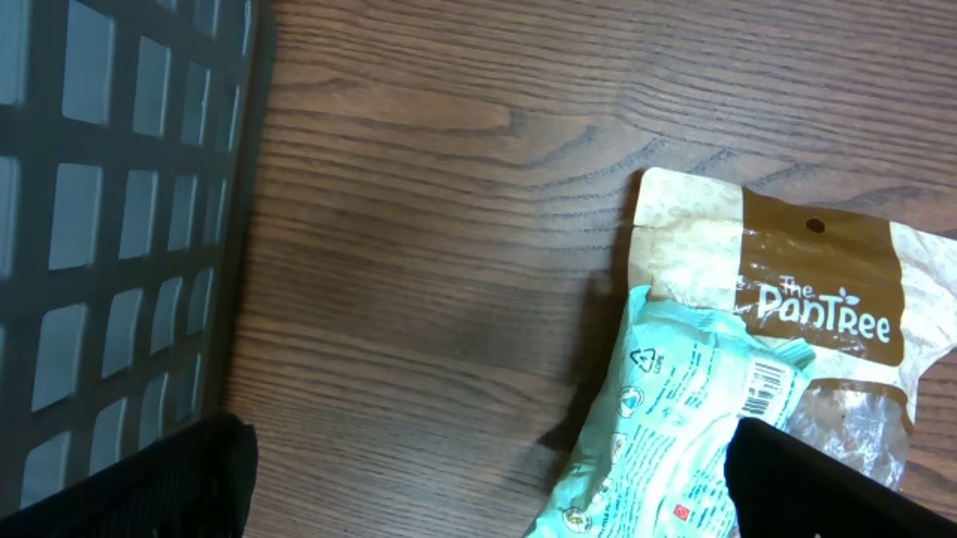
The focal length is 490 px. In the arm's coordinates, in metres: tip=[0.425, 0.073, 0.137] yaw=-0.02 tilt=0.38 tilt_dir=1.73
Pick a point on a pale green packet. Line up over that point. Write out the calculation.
Pale green packet: pixel (696, 378)
Spot straight below the gripper: (498, 314)
Error right in the image ≈ 0.076 m
Error up in the image ≈ -0.012 m
Image right, in the arm's axes = (cos(yaw), sin(yaw)) = (cos(-0.02), sin(-0.02)) = (1.000, -0.020)
Image up, in the arm's axes = (-sin(yaw), cos(yaw)) = (0.020, 1.000)
Move = error right × image right + error up × image up = 0.076 × (1.000, -0.020) + (-0.012) × (0.020, 1.000) = (0.076, -0.014) m
New position = tip + move = (0.425, 0.073) + (0.076, -0.014) = (0.501, 0.059) m
Length of the move = √(0.076² + (-0.014)²) = 0.077 m
Already lined up (within 0.02 m)? 0.077 ≥ 0.02, so no
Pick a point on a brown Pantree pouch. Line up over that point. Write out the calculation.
Brown Pantree pouch: pixel (832, 277)
Spot straight below the gripper: (498, 314)
Error right in the image ≈ 0.137 m
Error up in the image ≈ 0.025 m
Image right, in the arm's axes = (cos(yaw), sin(yaw)) = (cos(-0.02), sin(-0.02)) = (1.000, -0.020)
Image up, in the arm's axes = (-sin(yaw), cos(yaw)) = (0.020, 1.000)
Move = error right × image right + error up × image up = 0.137 × (1.000, -0.020) + 0.025 × (0.020, 1.000) = (0.138, 0.022) m
New position = tip + move = (0.425, 0.073) + (0.138, 0.022) = (0.563, 0.095) m
Length of the move = √(0.138² + 0.022²) = 0.140 m
Already lined up (within 0.02 m)? 0.140 ≥ 0.02, so no
